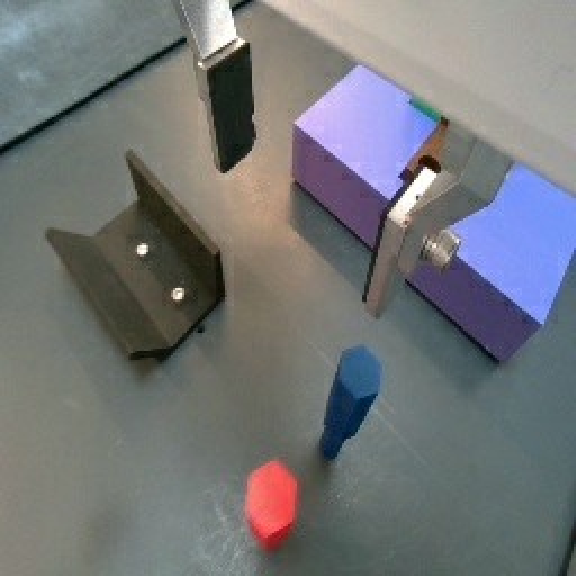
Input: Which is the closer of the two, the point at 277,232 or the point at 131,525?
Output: point at 131,525
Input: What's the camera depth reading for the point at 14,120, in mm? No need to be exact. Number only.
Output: 371
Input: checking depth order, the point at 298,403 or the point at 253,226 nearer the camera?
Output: point at 298,403
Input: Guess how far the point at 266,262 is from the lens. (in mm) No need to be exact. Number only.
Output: 320
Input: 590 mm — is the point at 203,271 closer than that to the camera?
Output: yes
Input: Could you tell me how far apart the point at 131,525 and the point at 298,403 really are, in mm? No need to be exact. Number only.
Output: 128
